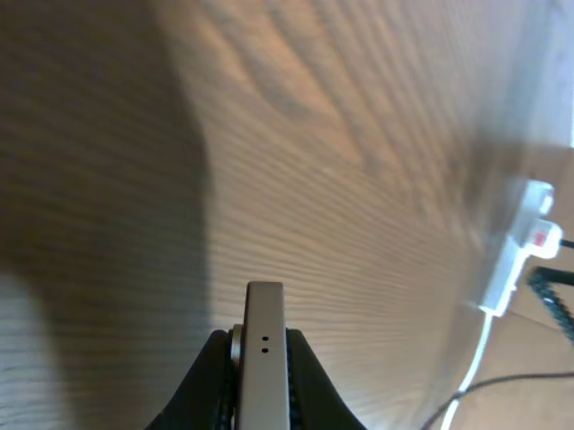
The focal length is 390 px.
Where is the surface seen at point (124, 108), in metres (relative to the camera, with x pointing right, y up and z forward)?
(-0.041, 0.027, 0.095)

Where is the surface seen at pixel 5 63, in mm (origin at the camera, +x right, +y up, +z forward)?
(-56, 30, 73)

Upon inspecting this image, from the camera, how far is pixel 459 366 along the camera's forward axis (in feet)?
2.040

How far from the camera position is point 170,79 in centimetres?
10.2

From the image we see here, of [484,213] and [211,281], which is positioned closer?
[211,281]

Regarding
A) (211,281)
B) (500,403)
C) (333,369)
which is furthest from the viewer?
(500,403)

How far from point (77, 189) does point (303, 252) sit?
107 mm

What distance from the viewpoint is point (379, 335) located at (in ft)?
0.959

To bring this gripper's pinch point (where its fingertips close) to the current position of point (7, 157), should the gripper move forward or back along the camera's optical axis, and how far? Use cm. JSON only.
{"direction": "back", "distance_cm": 1.7}

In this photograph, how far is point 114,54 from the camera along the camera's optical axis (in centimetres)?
8.9

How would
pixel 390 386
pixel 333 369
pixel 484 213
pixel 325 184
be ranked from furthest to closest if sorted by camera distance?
pixel 484 213, pixel 390 386, pixel 333 369, pixel 325 184

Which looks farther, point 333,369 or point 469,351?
point 469,351

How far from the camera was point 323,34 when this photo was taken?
0.146 meters

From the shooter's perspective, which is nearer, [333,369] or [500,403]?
[333,369]

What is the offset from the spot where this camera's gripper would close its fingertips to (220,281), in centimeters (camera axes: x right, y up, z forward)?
(-1.6, 1.0, 4.5)

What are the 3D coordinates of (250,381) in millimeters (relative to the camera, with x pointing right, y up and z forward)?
(-7, -31, 71)

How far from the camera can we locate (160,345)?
0.126 m

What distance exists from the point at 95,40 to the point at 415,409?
51.0 cm

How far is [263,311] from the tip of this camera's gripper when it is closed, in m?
0.013

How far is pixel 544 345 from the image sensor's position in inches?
34.22

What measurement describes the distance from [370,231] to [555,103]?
1.786 feet

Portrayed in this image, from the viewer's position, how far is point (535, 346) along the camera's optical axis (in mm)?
877

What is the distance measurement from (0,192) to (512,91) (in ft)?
1.407

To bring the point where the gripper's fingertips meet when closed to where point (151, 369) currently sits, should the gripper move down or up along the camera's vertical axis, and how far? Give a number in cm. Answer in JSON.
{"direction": "down", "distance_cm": 1.8}

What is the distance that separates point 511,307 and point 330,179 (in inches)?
35.90

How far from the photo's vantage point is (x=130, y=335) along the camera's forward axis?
0.379 ft

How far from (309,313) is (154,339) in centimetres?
9.3
